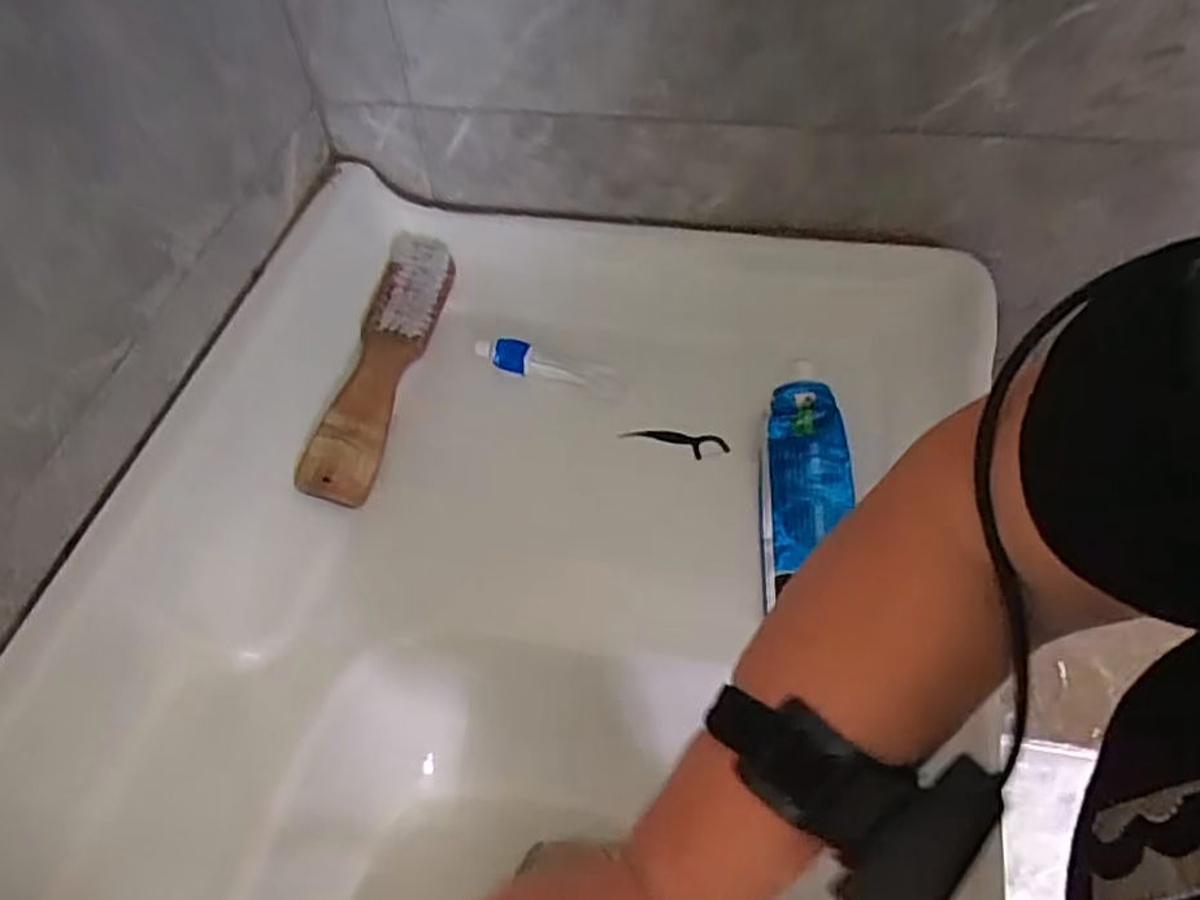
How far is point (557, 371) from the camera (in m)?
0.566
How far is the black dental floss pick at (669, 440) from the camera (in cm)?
55.3
